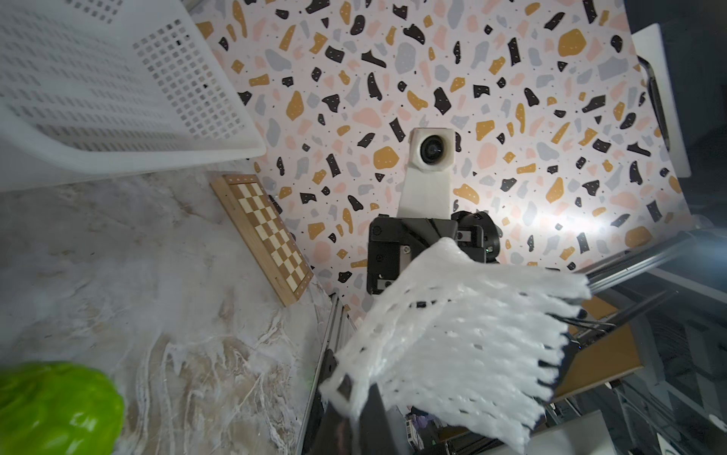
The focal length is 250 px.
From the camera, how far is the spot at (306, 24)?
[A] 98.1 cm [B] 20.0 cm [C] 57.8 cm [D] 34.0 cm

C

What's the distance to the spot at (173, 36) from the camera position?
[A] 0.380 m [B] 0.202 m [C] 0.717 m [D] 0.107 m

A

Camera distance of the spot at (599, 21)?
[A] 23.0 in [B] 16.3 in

A

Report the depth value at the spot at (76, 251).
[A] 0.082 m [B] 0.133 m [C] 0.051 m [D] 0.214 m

D

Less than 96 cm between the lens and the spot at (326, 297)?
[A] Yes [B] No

A

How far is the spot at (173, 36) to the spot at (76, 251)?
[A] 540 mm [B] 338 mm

B

